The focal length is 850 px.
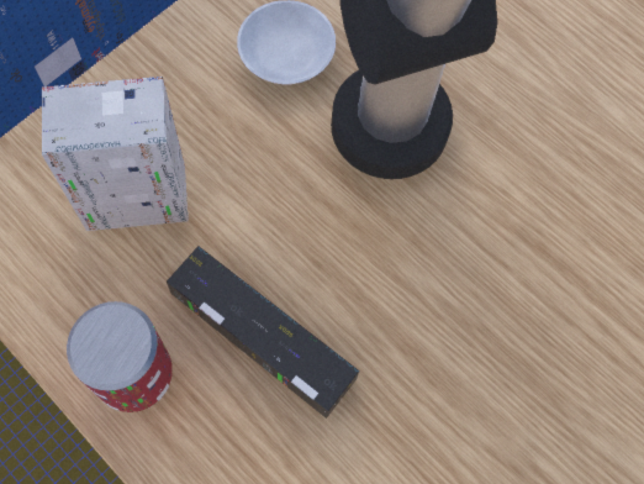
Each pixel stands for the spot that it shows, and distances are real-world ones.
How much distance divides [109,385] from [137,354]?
3.3 cm

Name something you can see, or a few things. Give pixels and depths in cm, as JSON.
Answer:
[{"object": "bowl", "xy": [286, 42], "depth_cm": 92.2}, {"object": "can", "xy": [120, 356], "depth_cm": 68.6}, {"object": "box", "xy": [263, 331], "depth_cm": 77.0}]

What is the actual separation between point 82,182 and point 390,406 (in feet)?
1.13

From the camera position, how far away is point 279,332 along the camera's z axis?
0.77 meters

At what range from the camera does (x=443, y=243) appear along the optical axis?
33.46 inches

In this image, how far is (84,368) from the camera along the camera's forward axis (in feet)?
2.23

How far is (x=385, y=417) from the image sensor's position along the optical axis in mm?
787

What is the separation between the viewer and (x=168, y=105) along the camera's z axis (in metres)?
0.74

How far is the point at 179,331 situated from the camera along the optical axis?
2.649ft

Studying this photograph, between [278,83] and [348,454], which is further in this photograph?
[278,83]

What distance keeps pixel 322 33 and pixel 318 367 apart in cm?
37.0

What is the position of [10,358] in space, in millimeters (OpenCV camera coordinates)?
(-548, 206, 1485)

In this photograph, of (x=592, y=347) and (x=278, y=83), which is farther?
(x=278, y=83)

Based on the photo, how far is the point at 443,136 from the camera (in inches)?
33.57

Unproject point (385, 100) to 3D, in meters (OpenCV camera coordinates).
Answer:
(0.058, -0.129, 0.779)

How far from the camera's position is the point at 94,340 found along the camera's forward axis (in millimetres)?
689

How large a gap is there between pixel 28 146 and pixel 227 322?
0.969ft
